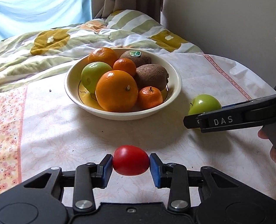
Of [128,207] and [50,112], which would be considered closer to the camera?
[128,207]

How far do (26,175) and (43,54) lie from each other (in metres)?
0.77

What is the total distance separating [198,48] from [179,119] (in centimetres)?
64.1

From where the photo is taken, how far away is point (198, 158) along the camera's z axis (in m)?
0.21

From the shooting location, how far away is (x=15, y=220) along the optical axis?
3.7 cm

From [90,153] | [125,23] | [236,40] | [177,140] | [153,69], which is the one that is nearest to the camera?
[90,153]

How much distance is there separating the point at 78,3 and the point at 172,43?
0.97 m

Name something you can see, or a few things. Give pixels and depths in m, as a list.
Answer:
- tablecloth [47, 127]: 0.223 m
- tomato [130, 163]: 0.133 m

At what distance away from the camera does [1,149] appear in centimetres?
18.4

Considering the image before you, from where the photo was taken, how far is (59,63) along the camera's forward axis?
2.219ft

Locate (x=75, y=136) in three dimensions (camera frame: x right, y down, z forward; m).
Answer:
(-0.089, 0.034, 0.217)

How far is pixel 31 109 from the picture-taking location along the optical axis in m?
0.24

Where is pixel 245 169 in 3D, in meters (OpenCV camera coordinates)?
(0.164, 0.084, 0.194)

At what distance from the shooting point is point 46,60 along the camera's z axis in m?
0.67

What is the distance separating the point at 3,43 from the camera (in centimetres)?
80.4

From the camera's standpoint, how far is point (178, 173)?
0.297 feet

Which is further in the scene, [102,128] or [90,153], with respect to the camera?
[102,128]

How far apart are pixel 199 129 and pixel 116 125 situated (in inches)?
5.09
